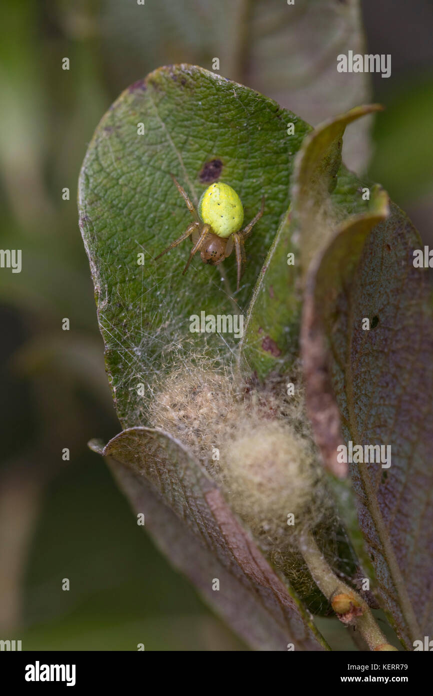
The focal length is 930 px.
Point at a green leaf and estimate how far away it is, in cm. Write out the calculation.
Pixel: (162, 215)
Endpoints: (123, 424), (212, 73)
Apparent size = √((212 - 123)² + (424 - 73)²) = 362 px
Physical size ≈ 3.3 cm
Depth = focal length × physical size / apparent size = 930 × 3.3 / 362 = 8.5 cm
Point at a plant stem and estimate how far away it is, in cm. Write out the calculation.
Pixel: (340, 587)
Endpoints: (299, 539), (383, 645)
Apparent size = √((383 - 299)² + (645 - 539)²) = 135 px
Physical size ≈ 1.1 cm
Depth = focal length × physical size / apparent size = 930 × 1.1 / 135 = 7.6 cm
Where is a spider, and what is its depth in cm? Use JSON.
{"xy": [217, 227], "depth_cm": 8.3}
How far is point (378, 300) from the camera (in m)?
0.078
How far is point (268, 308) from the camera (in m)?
0.072
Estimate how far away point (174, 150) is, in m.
0.085
